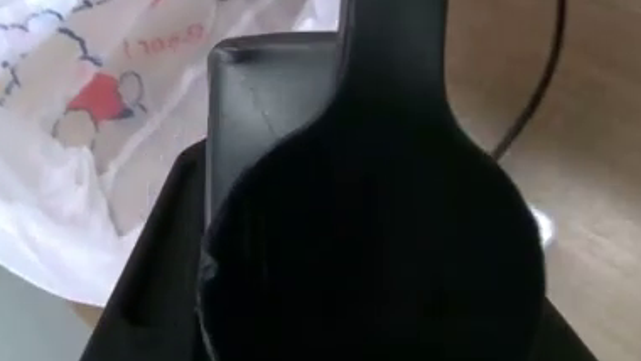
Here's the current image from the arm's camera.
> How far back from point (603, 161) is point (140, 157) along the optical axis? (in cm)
8
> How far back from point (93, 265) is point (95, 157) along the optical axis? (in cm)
8
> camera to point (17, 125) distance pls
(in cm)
35
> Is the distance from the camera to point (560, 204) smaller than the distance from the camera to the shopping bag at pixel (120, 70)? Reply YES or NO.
YES.
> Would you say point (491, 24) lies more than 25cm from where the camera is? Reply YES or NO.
YES.
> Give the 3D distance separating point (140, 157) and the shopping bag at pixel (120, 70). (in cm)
7
